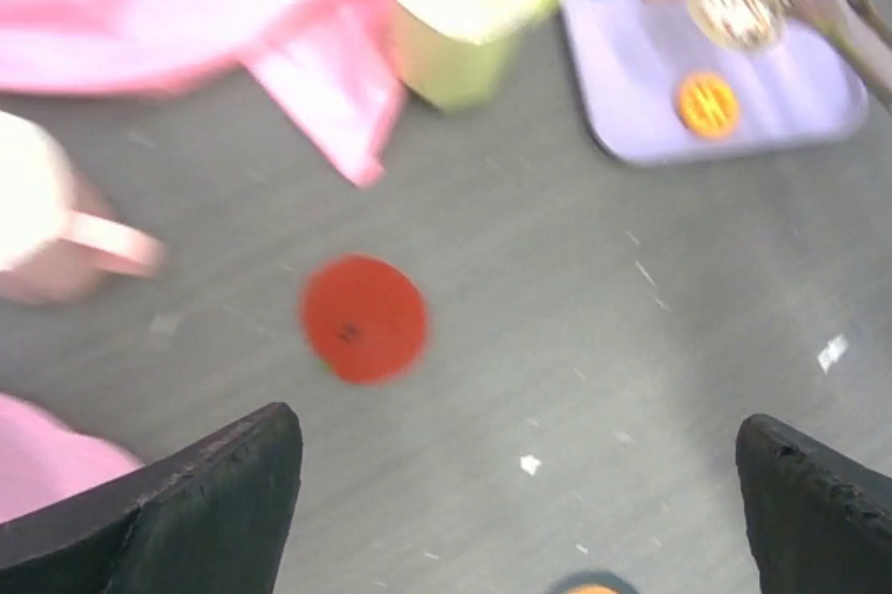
- From which side of the photo should a sideways-moving cover start so that the red disc at (364, 308) stays visible longer than the orange sticker at (709, 111), left or right?
1. left 2. right
- 2.
- With a horizontal ruler's zero at the left edge of the photo, which has the smaller reading, the red disc at (364, 308) or the orange sticker at (709, 111)?
1. the red disc 2. the orange sticker
- 1.
